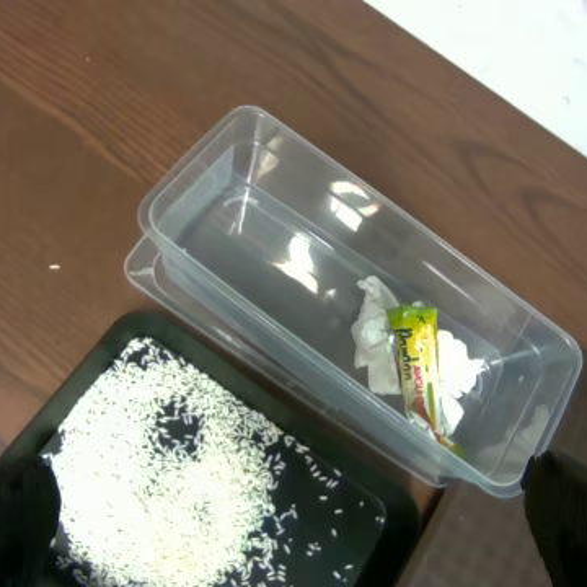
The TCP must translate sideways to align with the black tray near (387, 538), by 7.8 centimetres right.
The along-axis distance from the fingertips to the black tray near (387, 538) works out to 21.5 centimetres.
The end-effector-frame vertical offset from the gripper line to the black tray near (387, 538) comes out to 28.0 centimetres down.
